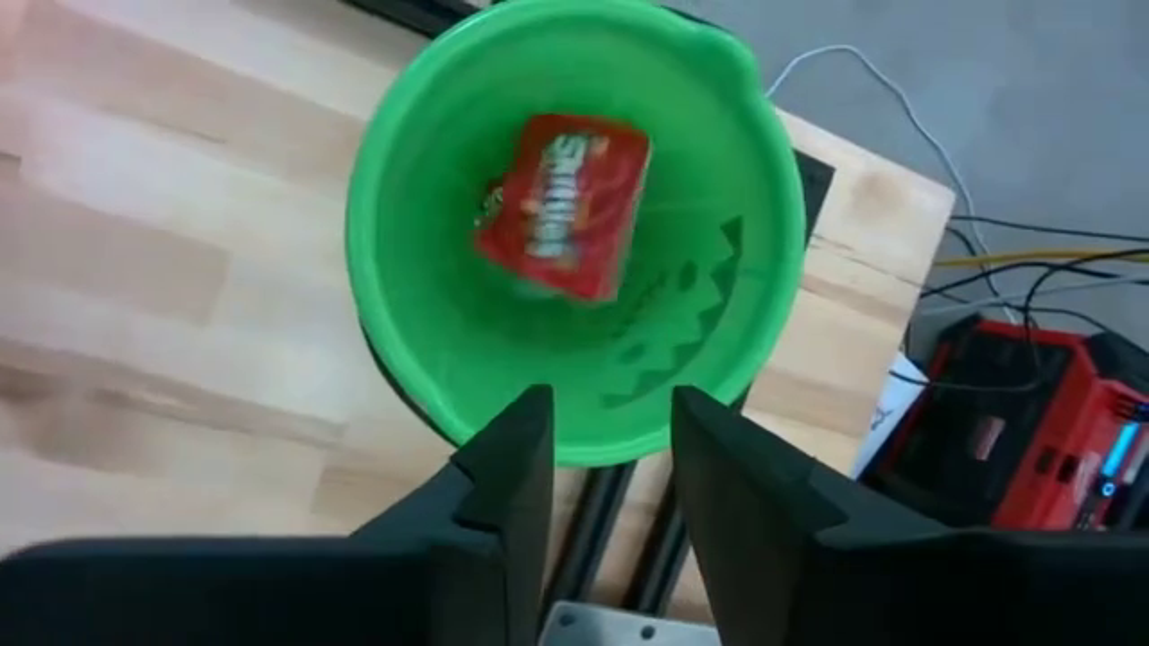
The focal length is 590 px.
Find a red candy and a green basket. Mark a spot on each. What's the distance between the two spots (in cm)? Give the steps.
Red candy: pixel (557, 232), depth ≈ 27.9 cm
Green basket: pixel (577, 56), depth ≈ 22.2 cm
Offset in the image plane ≈ 6.0 cm
Depth offset = 27.9 − 22.2 = 5.7 cm
Straight-line distance = √(offset in the image plane² + depth offset²) = √(6.0² + 5.7²) = 8.3 cm
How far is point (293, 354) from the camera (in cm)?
31.5
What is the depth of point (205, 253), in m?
0.30
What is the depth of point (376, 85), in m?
0.30
